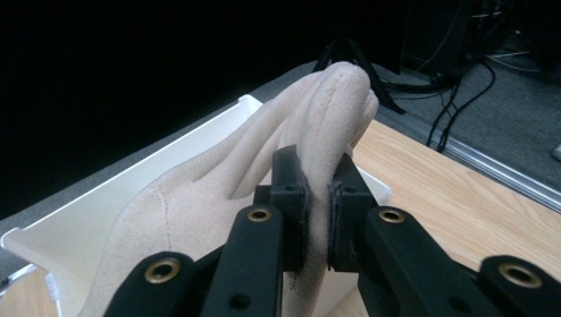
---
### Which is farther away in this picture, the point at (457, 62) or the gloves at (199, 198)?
the point at (457, 62)

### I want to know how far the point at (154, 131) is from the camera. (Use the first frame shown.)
approx. 117.6 centimetres

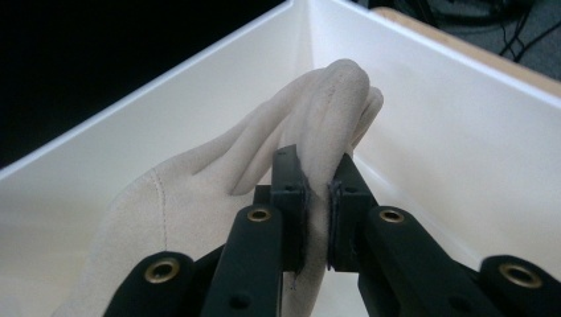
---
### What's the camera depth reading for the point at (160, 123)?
approx. 19.1 centimetres

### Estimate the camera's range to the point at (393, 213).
approx. 7.2 centimetres

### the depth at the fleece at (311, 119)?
approx. 9.7 centimetres

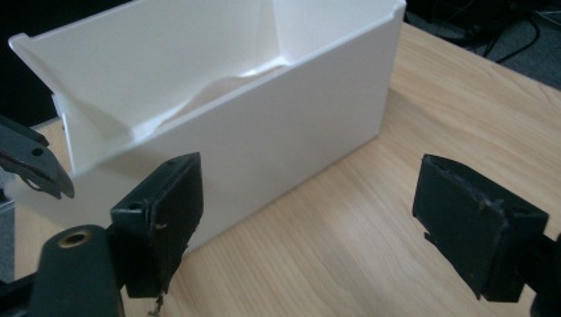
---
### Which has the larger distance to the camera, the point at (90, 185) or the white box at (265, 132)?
the white box at (265, 132)

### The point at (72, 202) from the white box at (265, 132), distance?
approx. 13.0 centimetres

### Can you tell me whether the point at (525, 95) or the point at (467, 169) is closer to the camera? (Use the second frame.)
the point at (525, 95)

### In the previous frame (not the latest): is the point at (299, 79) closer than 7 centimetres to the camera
no

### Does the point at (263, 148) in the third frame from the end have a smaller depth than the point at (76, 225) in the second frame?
yes

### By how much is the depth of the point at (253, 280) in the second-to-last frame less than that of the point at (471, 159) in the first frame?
112.8 centimetres

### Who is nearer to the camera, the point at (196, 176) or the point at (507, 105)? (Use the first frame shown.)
the point at (196, 176)

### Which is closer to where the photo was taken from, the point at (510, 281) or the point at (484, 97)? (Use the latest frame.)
the point at (510, 281)

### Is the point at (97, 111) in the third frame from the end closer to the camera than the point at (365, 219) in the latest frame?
no

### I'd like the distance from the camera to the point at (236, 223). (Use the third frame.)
approx. 28.2 centimetres

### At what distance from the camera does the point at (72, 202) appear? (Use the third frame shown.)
approx. 16.6 centimetres

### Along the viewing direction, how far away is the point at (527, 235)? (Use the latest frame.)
approx. 6.1 centimetres

